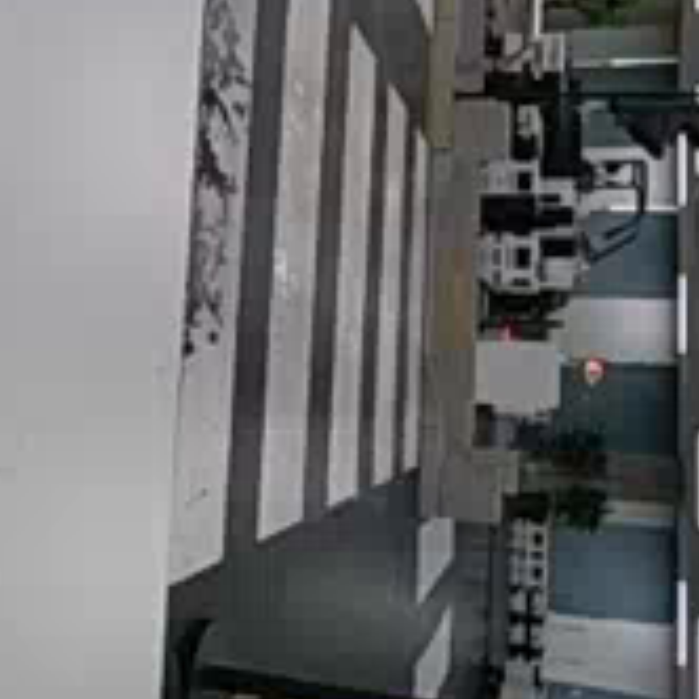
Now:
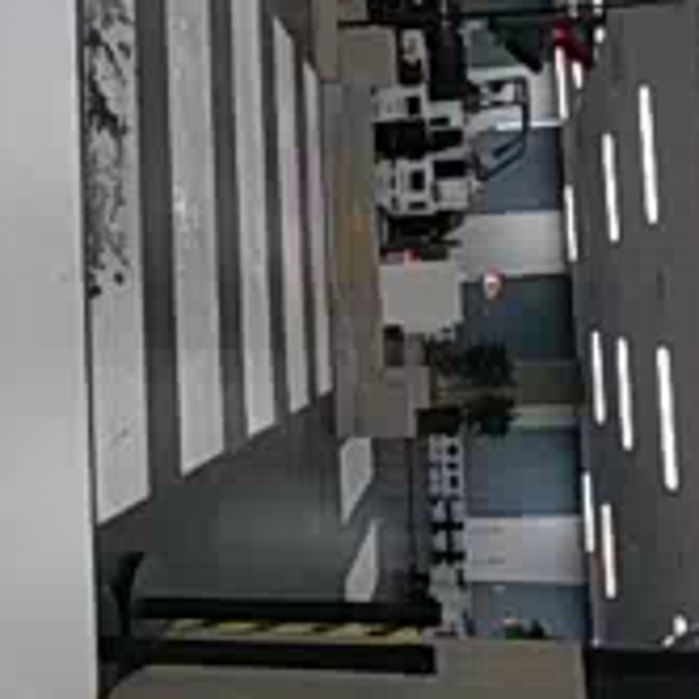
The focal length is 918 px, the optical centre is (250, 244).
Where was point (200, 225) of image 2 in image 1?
[298, 288]
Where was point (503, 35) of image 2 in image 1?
[623, 116]
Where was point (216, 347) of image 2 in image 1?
[304, 413]
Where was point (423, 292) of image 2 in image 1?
[519, 372]
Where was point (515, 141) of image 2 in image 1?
[629, 224]
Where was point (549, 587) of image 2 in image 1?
out of view
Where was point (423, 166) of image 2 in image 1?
[529, 242]
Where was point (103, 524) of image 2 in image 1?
[174, 586]
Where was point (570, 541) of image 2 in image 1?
[659, 651]
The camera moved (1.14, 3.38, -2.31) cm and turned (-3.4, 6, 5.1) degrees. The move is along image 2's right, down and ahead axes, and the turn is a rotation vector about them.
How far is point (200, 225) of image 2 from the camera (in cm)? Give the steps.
Match in image 1: (298, 288)
Lens distortion: small
Without the rotation = (298, 288) rotated by (3.4, -6, -5.1) degrees = (203, 233)
Parallax in y = 233 − 225 = 8 px, too small to triangulate
Depth ≈ 355.7 cm
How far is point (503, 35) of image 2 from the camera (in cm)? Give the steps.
Match in image 1: (623, 116)
Lens distortion: small
Without the rotation = (623, 116) rotated by (3.4, -6, -5.1) degrees = (504, 38)
Parallax in y = 38 − 35 = 3 px, too small to triangulate
Depth ≈ 652.5 cm
